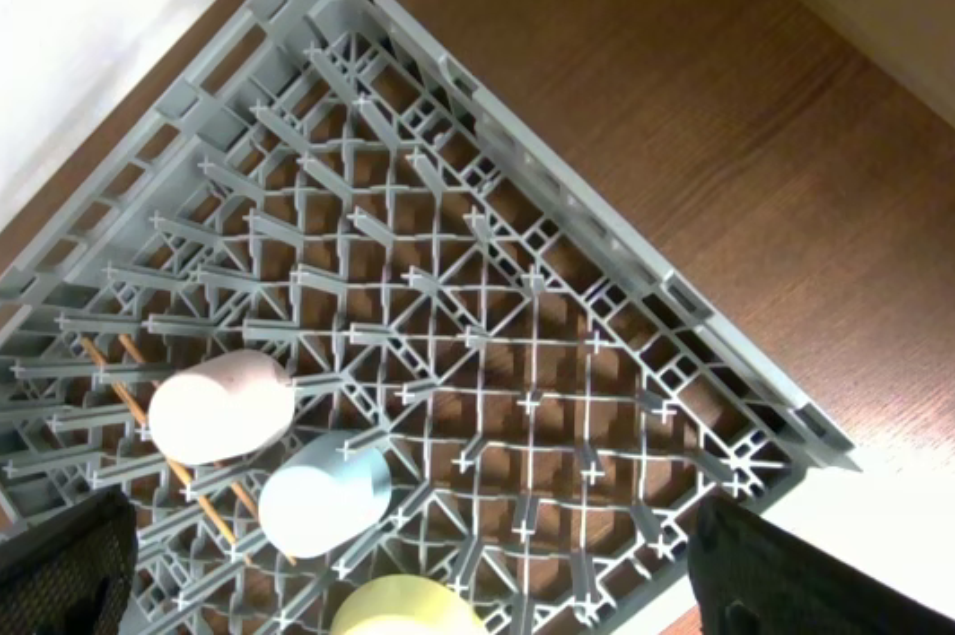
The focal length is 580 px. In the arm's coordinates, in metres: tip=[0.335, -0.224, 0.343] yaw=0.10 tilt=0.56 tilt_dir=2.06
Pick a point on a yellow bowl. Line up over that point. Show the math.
Yellow bowl: pixel (401, 607)
Where the gripper would land: (517, 397)
Gap right in the picture ≈ -0.069 m
Gap up in the picture ≈ -0.129 m
Picture right, in the arm's axes = (cos(yaw), sin(yaw)) = (cos(0.10), sin(0.10)) = (0.995, 0.100)
Picture up, in the arm's axes = (-sin(yaw), cos(yaw)) = (-0.100, 0.995)
Move = gap right × picture right + gap up × picture up = -0.069 × (0.995, 0.100) + (-0.129) × (-0.100, 0.995) = (-0.056, -0.135) m
New position = tip + move = (0.335, -0.224) + (-0.056, -0.135) = (0.279, -0.359) m
Length of the move = √((-0.056)² + (-0.135)²) = 0.146 m
Lined up before the move (within 0.02 m)? 0.146 ≥ 0.02, so no
